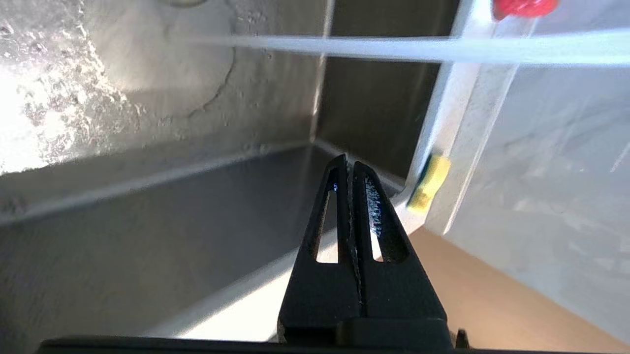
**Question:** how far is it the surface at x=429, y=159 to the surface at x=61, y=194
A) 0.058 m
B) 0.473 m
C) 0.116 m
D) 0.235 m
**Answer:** B

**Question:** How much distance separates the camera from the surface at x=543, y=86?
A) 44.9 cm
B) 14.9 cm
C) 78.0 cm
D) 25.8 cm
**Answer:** A

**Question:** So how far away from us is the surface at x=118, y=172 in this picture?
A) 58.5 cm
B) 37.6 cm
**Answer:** B

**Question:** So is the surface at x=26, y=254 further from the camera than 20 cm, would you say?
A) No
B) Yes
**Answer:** B

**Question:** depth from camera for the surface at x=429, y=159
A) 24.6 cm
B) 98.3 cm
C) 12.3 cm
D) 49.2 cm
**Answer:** D

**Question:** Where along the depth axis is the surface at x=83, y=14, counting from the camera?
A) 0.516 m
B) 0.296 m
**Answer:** B

